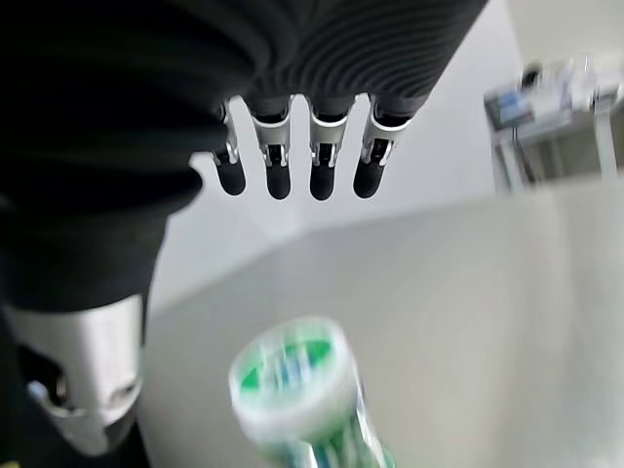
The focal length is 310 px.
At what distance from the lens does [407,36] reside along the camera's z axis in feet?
0.19

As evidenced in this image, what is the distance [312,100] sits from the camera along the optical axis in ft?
0.39

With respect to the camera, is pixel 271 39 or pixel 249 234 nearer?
pixel 271 39

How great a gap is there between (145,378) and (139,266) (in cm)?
39.0

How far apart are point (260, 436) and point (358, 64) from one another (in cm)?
13.0

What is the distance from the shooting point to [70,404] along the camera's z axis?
0.06 meters

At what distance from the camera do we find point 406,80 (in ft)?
0.23

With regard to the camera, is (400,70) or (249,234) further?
(249,234)

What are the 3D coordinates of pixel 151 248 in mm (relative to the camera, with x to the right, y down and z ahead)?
(-26, 0, 55)

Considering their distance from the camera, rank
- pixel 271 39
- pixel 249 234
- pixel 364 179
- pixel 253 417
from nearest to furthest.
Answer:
pixel 271 39, pixel 253 417, pixel 364 179, pixel 249 234

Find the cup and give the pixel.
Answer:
(300, 393)

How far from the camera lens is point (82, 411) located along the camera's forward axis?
0.06 metres

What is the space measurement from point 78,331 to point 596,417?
0.797 feet

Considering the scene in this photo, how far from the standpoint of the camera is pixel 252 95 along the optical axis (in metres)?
0.08

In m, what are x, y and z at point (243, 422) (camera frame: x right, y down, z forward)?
(-0.022, 0.072, 0.128)

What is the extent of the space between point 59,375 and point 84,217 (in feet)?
0.11

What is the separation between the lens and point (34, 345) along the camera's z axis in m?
0.05

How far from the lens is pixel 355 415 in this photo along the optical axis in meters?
0.13
